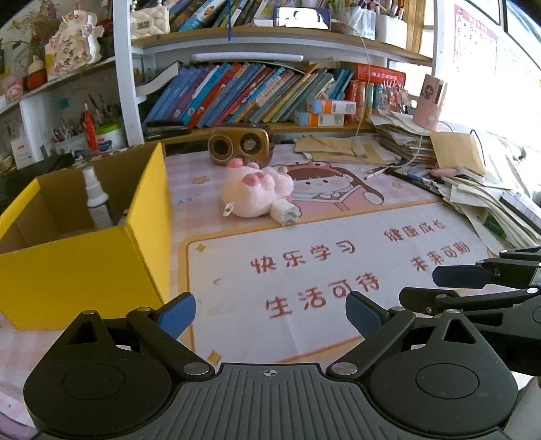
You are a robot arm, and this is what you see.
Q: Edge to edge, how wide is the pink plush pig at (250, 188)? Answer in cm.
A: I'd estimate 6.7 centimetres.
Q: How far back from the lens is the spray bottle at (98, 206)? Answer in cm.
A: The camera is 27.7 centimetres from the spray bottle at (98, 206).
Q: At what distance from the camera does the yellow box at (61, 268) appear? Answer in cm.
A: That's 15.7 centimetres.
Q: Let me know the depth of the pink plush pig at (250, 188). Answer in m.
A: I'd say 0.320 metres.
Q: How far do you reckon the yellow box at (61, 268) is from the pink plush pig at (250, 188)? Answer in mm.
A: I'd say 238 millimetres.
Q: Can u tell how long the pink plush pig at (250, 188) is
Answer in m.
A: I make the pink plush pig at (250, 188) about 0.097 metres.
